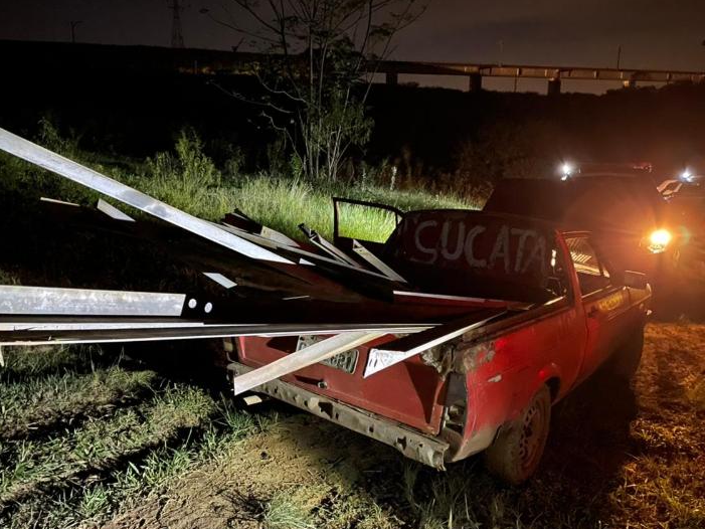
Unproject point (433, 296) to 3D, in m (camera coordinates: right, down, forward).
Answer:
(0.50, 0.19, 3.39)

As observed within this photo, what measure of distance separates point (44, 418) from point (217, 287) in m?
2.53

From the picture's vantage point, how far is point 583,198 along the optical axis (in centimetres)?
791

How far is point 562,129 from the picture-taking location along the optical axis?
153 ft

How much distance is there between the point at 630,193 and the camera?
7.75 metres

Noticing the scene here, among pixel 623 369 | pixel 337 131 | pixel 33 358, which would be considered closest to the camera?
pixel 33 358

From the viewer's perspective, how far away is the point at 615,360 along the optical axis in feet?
17.9

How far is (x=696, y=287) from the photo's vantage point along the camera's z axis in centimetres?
995

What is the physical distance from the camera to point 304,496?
3198mm

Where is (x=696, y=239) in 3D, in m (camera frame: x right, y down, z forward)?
(6.13, -0.44, 9.97)

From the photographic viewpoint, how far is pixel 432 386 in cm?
291

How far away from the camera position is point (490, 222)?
4311 mm

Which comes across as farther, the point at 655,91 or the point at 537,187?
the point at 655,91

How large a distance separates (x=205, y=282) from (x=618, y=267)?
5.30m

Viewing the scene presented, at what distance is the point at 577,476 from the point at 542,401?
1.85ft

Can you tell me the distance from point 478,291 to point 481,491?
1403 millimetres

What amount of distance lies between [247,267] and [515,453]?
1.99m

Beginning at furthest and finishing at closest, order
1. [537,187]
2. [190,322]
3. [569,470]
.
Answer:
[537,187], [569,470], [190,322]

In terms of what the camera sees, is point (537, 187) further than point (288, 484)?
Yes

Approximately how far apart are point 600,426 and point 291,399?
2585 millimetres

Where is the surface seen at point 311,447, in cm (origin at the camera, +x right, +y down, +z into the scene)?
(-28, 125, 374)

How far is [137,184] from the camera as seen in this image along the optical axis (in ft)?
30.8

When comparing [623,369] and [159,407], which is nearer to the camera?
[159,407]
